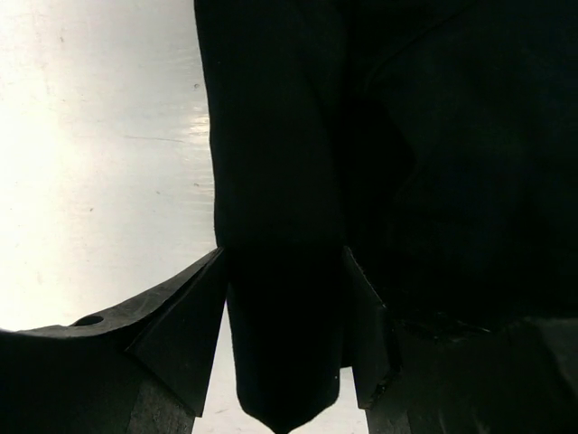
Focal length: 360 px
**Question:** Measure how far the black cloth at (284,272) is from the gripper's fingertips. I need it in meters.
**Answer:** 0.009

